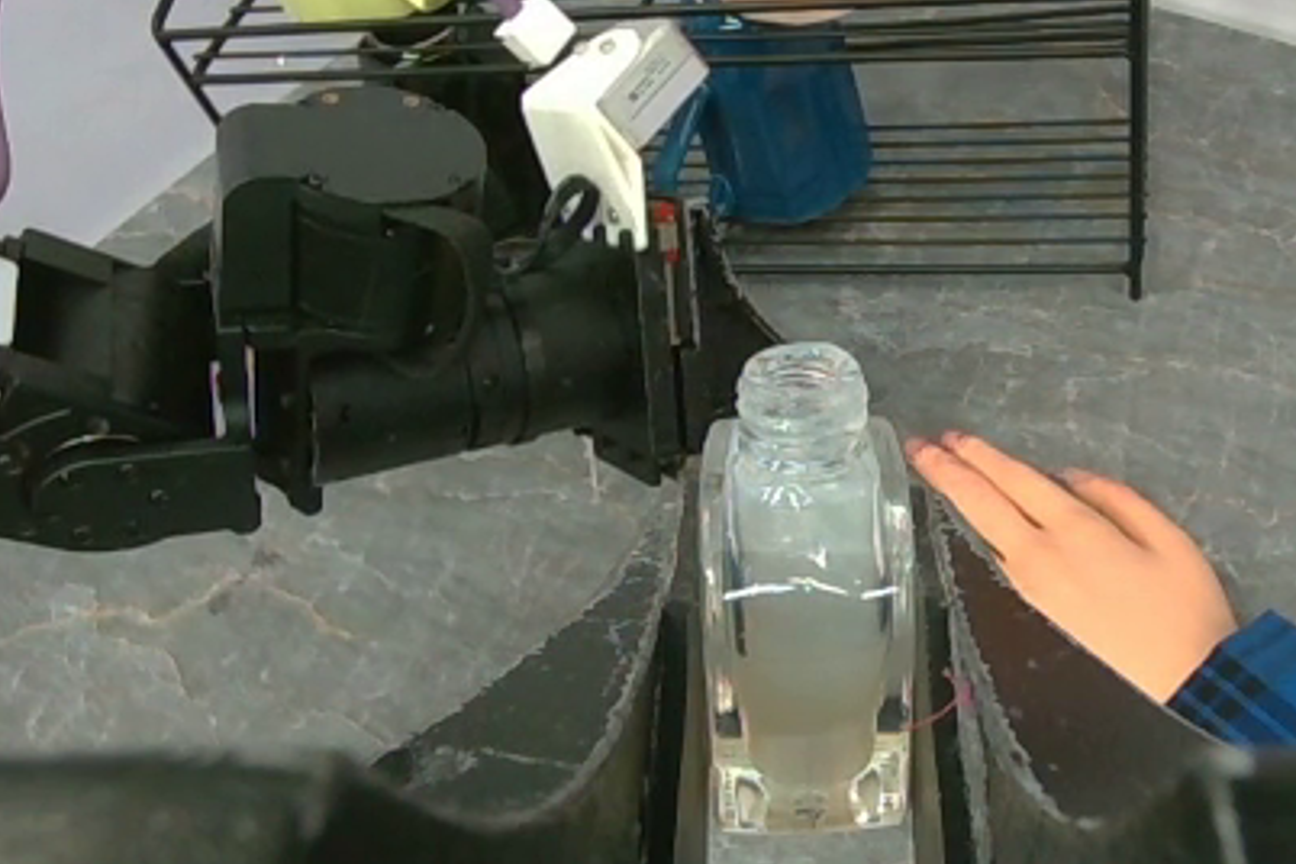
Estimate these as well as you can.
Operator: Asked which side of the blue cup at pixel 781,127 the blue plaid sleeve at pixel 1275,685 is on, which answer would be a lie, right or left?
Robot: Left.
Operator: If you set aside whichever of the blue plaid sleeve at pixel 1275,685 and the bottle at pixel 801,481 is farther from the camera, is the bottle at pixel 801,481 what remains?
Robot: Yes.
Operator: If a pointer moved straight across the picture from right to left, would it pass the blue plaid sleeve at pixel 1275,685 before the blue cup at pixel 781,127?
Robot: Yes.
Operator: Once the picture is rotated 180 degrees, which would have the smaller top-origin y pixel value, the bottle at pixel 801,481 or the blue plaid sleeve at pixel 1275,685?
Robot: The blue plaid sleeve.
